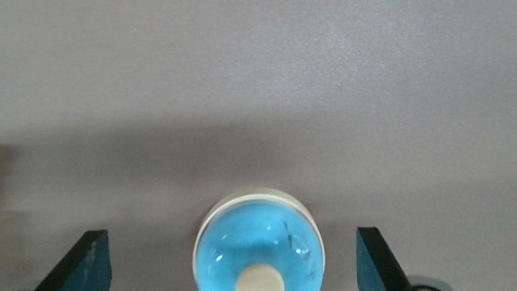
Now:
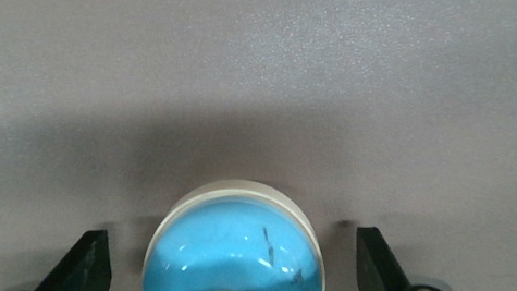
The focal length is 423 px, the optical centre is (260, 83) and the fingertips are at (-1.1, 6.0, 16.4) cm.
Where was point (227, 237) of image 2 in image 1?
[258, 228]
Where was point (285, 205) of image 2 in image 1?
[296, 206]
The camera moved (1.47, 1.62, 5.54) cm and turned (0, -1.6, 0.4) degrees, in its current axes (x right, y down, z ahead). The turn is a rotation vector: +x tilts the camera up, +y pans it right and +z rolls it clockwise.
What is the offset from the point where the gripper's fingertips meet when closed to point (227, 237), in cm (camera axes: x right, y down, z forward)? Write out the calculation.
Same point in image 1: (258, 228)
Lens distortion: small
Corrected for the turn = (258, 228) rotated by (0, 1.6, -0.4) degrees = (271, 228)
Disparity in x = 271 − 227 = 44 px
Pixels from centre = 271 − 260 = 11 px
Depth = (focal length × move right − pixels from centre × move ahead) ÷ disparity = (423 × 1.47 − 11 × 5.54) ÷ 44 = (621.81 − 60.94) ÷ 44 = 560.87 ÷ 44 = 12.7 cm
Right of the camera = (x − centre x) × depth ÷ focal length = (227 − 260) × 12.7 ÷ 423 = -1.0 cm
Down from the camera = (y − centre y) × depth ÷ focal length = (237 − 83) × 12.7 ÷ 423 = 4.6 cm
Offset = (right, down, depth) − fingertips = (-1.0, 4.6, 12.7) − (-1.1, 6.0, 16.4) = (0.1, -1.4, -3.7) cm
Between the fingers? maybe
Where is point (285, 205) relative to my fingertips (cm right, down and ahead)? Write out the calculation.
Same point in image 1: (296, 206)
Lens distortion: small
Corrected for the turn = (296, 206) rotated by (0, 1.6, -0.4) degrees = (309, 206)
Disparity in x = 309 − 285 = 24 px
Pixels from centre = 309 − 260 = 49 px
Depth = (focal length × move right − pixels from centre × move ahead) ÷ disparity = (423 × 1.47 − 49 × 5.54) ÷ 24 = (621.81 − 271.46) ÷ 24 = 350.35 ÷ 24 = 14.6 cm
Right of the camera = (x − centre x) × depth ÷ focal length = (285 − 260) × 14.6 ÷ 423 = 0.9 cm
Down from the camera = (y − centre y) × depth ÷ focal length = (205 − 83) × 14.6 ÷ 423 = 4.2 cm
Offset = (right, down, depth) − fingertips = (0.9, 4.2, 14.6) − (-1.1, 6.0, 16.4) = (2.0, -1.8, -1.8) cm
Between the fingers? no
